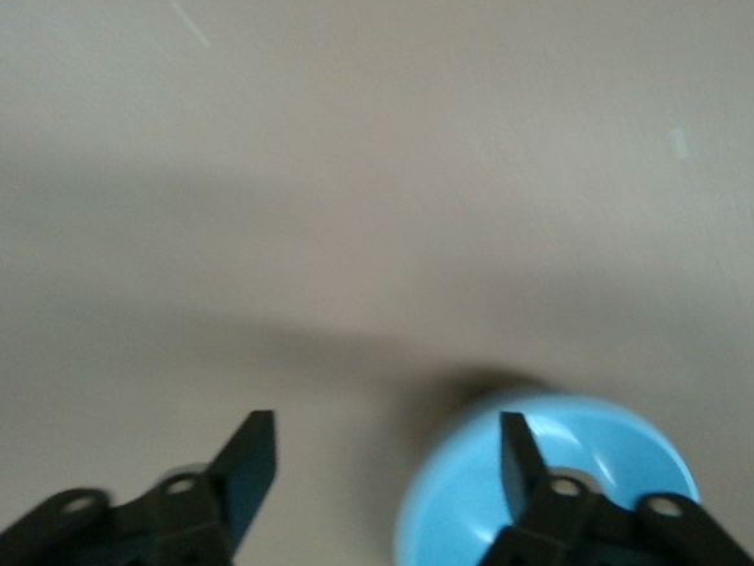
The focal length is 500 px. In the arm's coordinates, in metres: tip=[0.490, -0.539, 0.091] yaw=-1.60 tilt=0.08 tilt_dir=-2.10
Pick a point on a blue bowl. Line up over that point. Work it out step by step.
Blue bowl: at (455, 512)
Where the gripper would land: (384, 366)
Offset right in the image ≈ 0.033 m
Offset up in the image ≈ -0.071 m
Image right, in the arm's axes = (cos(yaw), sin(yaw)) = (cos(-1.60), sin(-1.60)) = (-0.029, -1.000)
Image up, in the arm's axes = (-sin(yaw), cos(yaw)) = (1.000, -0.029)
Move = offset right × image right + offset up × image up = 0.033 × (-0.029, -1.000) + (-0.071) × (1.000, -0.029) = (-0.072, -0.031) m
New position = tip + move = (0.490, -0.539) + (-0.072, -0.031) = (0.418, -0.570) m
Distance to move = √((-0.072)² + (-0.031)²) = 0.078 m
Lined up before the move (within 0.02 m)? 0.078 ≥ 0.02, so no
